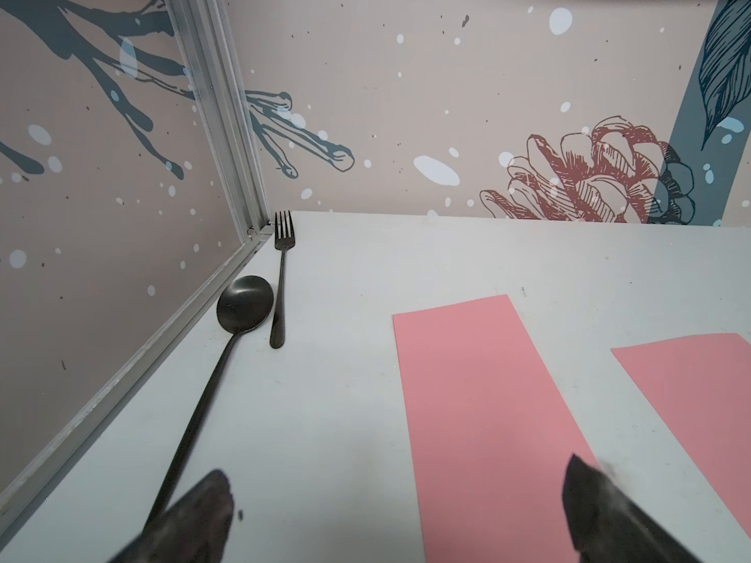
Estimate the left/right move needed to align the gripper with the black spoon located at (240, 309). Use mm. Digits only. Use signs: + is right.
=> -139
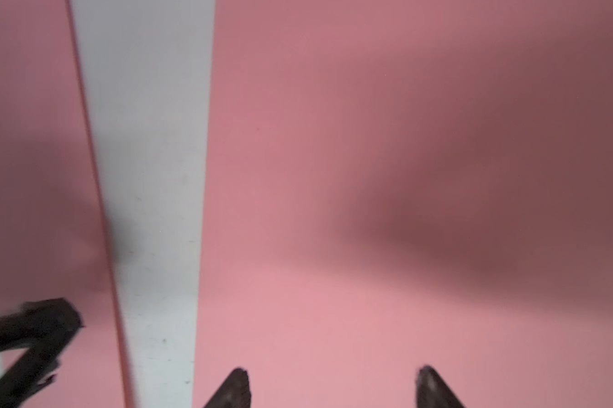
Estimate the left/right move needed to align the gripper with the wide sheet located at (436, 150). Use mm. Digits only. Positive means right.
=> +48
